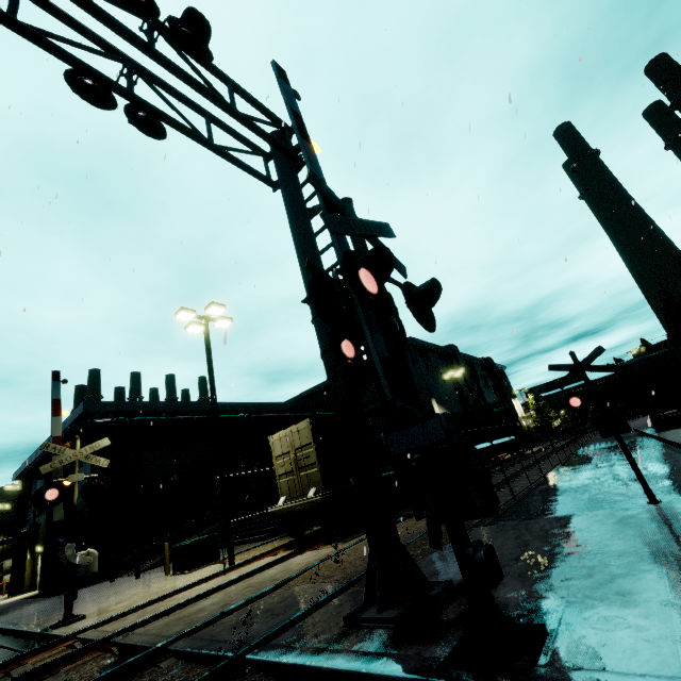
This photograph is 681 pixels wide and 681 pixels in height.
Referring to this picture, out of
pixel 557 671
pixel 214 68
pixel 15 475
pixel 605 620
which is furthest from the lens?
pixel 15 475

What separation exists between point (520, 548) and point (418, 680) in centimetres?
342

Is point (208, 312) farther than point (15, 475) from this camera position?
No

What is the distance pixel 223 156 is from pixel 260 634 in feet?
25.9

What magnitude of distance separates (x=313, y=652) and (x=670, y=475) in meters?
11.0

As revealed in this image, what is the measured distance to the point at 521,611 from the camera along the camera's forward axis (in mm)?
3438

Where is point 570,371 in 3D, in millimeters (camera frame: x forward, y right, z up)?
(6875, 4651, -634)

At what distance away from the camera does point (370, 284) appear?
139 inches

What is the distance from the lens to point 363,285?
3.43 metres

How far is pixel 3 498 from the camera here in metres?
55.6

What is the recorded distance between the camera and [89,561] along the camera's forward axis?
10.1 metres

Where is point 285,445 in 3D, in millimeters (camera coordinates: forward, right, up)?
(13570, -2184, -4177)

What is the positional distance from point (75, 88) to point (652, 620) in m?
9.17

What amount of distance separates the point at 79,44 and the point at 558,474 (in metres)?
17.9

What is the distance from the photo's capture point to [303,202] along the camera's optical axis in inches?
268

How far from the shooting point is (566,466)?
1510 cm

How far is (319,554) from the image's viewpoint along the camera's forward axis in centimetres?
945

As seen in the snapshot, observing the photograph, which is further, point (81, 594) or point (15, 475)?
point (15, 475)

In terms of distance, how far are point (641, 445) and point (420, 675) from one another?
21965 millimetres

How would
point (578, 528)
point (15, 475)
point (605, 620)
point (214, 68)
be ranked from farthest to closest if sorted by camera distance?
point (15, 475), point (214, 68), point (578, 528), point (605, 620)

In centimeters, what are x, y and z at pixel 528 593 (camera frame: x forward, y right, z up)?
(379, 209, -281)

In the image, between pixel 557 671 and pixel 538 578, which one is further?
pixel 538 578

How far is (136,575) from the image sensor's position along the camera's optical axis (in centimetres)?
1590
